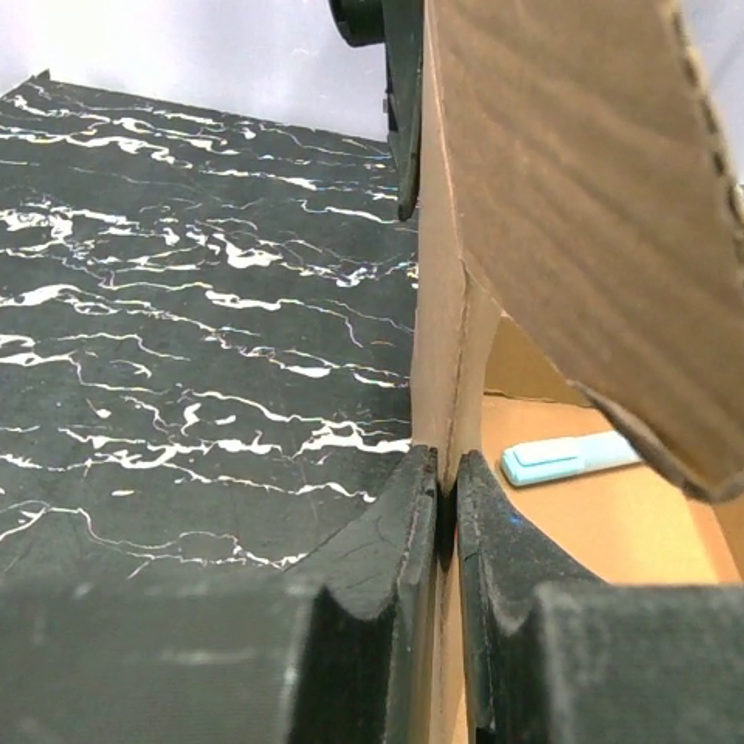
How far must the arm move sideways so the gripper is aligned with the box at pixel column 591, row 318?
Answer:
Right 1.8cm.
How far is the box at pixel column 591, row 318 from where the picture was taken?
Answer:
Approximately 7.7cm.
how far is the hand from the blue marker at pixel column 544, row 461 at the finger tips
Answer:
Approximately 24.5cm.
